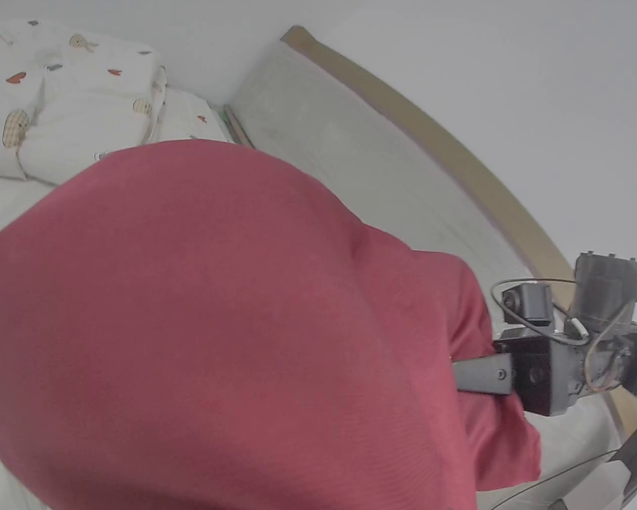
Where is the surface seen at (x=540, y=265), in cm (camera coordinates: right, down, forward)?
(41.1, 0.2, 39.6)

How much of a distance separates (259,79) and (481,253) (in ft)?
2.795

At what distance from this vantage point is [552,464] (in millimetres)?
247

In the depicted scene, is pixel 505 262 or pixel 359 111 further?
pixel 359 111

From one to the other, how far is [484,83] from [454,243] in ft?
1.585

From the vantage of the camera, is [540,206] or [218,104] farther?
[218,104]

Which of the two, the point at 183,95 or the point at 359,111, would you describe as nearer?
the point at 359,111

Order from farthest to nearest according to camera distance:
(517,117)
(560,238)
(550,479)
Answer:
1. (517,117)
2. (560,238)
3. (550,479)

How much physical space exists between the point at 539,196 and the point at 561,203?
0.050 metres

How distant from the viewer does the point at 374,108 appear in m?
0.551

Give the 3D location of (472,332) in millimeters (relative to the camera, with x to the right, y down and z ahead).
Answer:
(105, 49, 155)

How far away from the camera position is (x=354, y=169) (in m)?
0.541

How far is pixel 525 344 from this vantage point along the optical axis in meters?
0.130

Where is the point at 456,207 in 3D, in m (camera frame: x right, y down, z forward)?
(0.230, -0.087, 0.415)

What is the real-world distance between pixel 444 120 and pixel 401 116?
0.388 ft

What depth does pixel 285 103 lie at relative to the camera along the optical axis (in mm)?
708

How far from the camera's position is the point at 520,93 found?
19.40 inches

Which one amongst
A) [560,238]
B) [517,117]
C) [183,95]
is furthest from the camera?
[183,95]

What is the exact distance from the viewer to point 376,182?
0.508 meters

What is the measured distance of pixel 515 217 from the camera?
0.444 meters

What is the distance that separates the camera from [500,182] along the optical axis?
477 millimetres

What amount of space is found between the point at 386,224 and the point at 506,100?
45.8 centimetres

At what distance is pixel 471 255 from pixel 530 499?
0.460m
